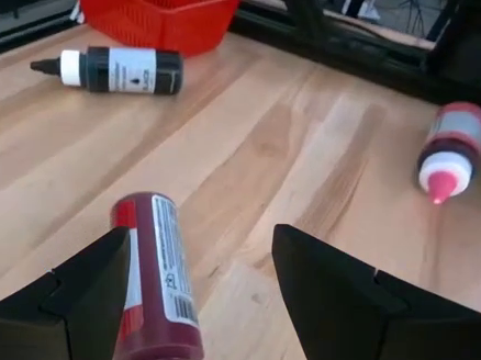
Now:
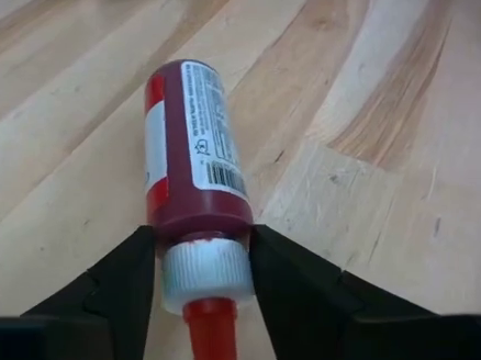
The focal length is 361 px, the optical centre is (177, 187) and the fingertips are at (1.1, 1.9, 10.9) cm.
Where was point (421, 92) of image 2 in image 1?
[335, 225]
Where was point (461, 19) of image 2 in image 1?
[375, 160]
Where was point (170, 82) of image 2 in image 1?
[142, 212]
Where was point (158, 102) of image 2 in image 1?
[131, 229]
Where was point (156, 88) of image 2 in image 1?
[129, 213]
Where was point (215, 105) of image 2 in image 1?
[177, 240]
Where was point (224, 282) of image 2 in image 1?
out of view
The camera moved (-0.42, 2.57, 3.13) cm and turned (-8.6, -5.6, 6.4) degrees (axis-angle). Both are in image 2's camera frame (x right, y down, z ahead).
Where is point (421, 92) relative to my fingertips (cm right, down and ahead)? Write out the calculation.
In image 1: (335, 225)
Lens distortion: small
Corrected for the turn = (335, 225) rotated by (8.6, 5.6, -6.4) degrees = (379, 151)
Shift in y = 151 - 92 = 59 px
Pixels from centre = 151 - 187 = -36 px
Depth = (focal length * move down - pixels from centre * move ahead) / shift = (361 * 2.57 - (-36) * 3.13) / 59 = (927.77 - (-112.68)) / 59 = 1040.45 / 59 = 17.6 cm
Right of the camera ~ 12.1 cm
Down from the camera ~ -4.7 cm
From the fingertips = (right, down, depth) - fingertips = (12.1, -4.7, 17.6) - (1.1, 1.9, 10.9) = (11.0, -6.6, 6.7) cm
Would the fingertips close on that exact spot? no
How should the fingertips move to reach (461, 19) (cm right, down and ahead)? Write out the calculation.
In image 1: (375, 160)
Lens distortion: small
Corrected for the turn = (375, 160) rotated by (8.6, 5.6, -6.4) degrees = (422, 75)
Shift in y = 75 - 19 = 56 px
Pixels from centre = 75 - 187 = -112 px
Depth = (focal length * move down - pixels from centre * move ahead) / shift = (361 * 2.57 - (-112) * 3.13) / 56 = (927.77 - (-350.56)) / 56 = 1278.33 / 56 = 22.8 cm
Right of the camera ~ 18.2 cm
Down from the camera ~ -10.8 cm
From the fingertips = (right, down, depth) - fingertips = (18.2, -10.8, 22.8) - (1.1, 1.9, 10.9) = (17.1, -12.7, 11.9) cm
Would the fingertips close on that exact spot? no
